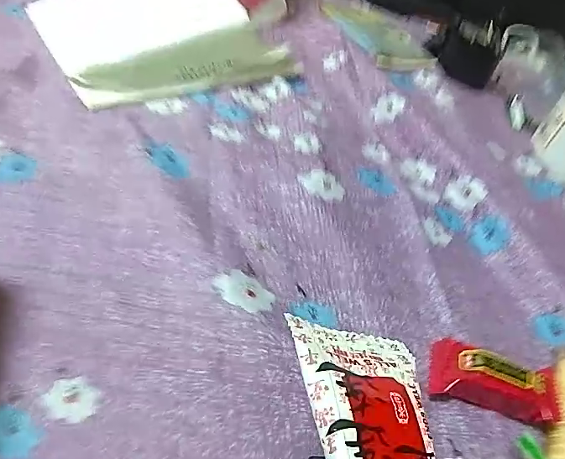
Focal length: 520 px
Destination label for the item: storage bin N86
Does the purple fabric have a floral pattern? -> Yes, the purple fabric is decorated with flowers.
What is the depth value of point <163, 254> in cm? Tell me briefly. -> It's about 22.4cm away.
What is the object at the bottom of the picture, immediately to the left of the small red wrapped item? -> It is a white packet with red and black printing.
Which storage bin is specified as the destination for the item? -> The specified destination is storage bin N86.
Tell me the distance from the viewpoint to the point near <188, 242>. Use cm. Tell me briefly. -> Estimated at 23.2cm.
Quick one: depth of the white-and-red snack packet near <373, 452> in cm? Tell me briefly. -> It's roughly 10.1cm from the lens.
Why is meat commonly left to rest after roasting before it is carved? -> Resting allows the meat to retain more of its juices when it is carved.
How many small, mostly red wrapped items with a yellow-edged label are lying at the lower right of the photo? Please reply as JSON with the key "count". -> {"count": 1}
